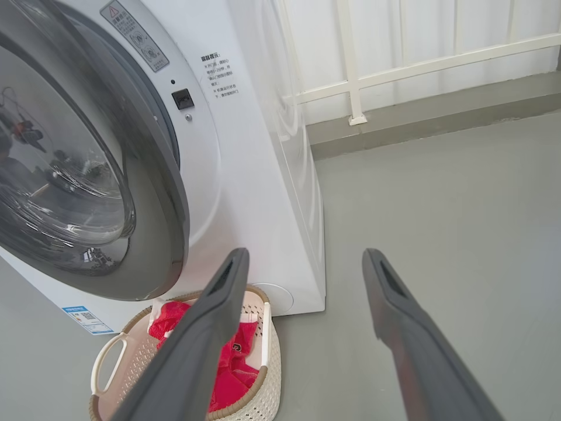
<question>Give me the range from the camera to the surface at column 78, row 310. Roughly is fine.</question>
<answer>26 inches.</answer>
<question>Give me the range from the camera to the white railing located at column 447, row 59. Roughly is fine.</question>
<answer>45 inches.</answer>
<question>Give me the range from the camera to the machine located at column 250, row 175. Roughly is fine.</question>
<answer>16 inches.</answer>
